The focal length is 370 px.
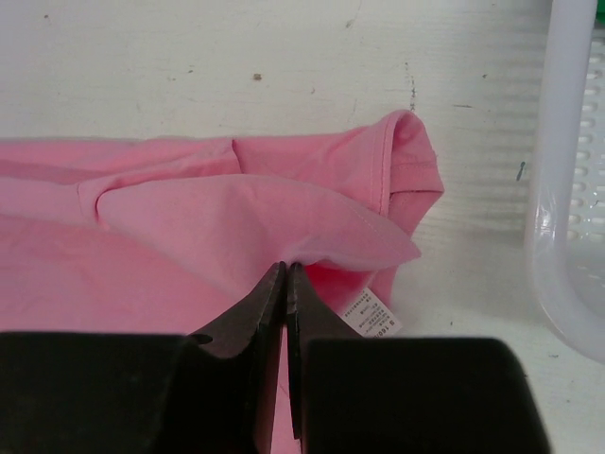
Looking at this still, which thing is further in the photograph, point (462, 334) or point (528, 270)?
point (462, 334)

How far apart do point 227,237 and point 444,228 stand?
13.8 cm

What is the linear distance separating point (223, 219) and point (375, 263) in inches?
3.46

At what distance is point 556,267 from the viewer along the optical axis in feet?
0.425

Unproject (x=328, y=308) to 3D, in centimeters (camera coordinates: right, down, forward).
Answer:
(0.7, 2.0, 9.9)

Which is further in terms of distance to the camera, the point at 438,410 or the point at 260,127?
the point at 260,127

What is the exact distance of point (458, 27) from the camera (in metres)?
0.238

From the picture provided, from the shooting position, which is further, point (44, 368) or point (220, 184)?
point (220, 184)

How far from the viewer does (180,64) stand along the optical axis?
28.7cm

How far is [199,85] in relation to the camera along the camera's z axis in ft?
0.927

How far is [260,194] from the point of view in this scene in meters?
0.208

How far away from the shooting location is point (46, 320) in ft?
1.021

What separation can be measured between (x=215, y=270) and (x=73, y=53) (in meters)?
0.248

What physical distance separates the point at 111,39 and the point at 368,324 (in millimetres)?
305

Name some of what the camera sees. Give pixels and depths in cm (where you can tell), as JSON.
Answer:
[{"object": "white care label", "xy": [373, 320], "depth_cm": 24.8}, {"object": "white mesh basket", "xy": [567, 236]}]

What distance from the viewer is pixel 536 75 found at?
0.226 meters

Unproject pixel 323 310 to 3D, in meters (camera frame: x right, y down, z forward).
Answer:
(0.005, 0.020, 0.097)

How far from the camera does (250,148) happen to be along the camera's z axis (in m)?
0.267
